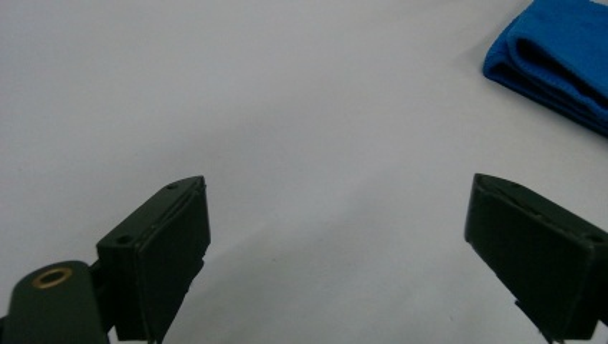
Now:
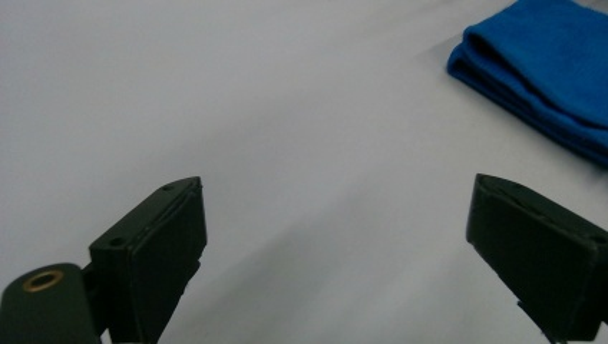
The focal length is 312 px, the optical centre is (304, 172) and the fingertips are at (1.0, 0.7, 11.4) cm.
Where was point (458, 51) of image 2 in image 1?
[500, 55]
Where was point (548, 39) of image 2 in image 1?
[574, 38]
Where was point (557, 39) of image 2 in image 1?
[582, 39]
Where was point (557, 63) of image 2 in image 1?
[592, 63]
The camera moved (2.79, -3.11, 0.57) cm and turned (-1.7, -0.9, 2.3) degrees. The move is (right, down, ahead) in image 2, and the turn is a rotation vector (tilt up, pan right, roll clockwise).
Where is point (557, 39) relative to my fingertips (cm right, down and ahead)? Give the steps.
Same point in image 1: (582, 39)
Lens distortion: small
Corrected for the turn = (582, 39) rotated by (1.7, 0.9, -2.3) degrees = (589, 14)
Parallax in x = 589 - 557 = 32 px
Pixels from centre = 589 - 304 = 285 px
Depth = (focal length * move right - pixels from centre * move ahead) / parallax = (312 * 2.79 - 285 * 0.57) / 32 = (870.48 - 162.45) / 32 = 708.03 / 32 = 22.1 cm
Right of the camera: about 18.1 cm
Down from the camera: about -9.5 cm
From the fingertips = (right, down, depth) - fingertips = (18.1, -9.5, 22.1) - (1.0, 0.7, 11.4) = (17.1, -10.2, 10.7) cm
Between the fingers? no
